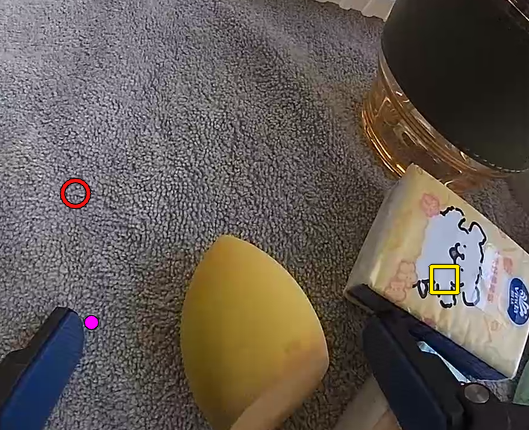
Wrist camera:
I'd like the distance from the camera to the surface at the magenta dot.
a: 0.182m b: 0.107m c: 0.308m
b
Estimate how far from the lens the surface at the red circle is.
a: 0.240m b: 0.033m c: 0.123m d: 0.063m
c
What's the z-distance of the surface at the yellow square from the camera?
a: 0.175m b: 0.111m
b
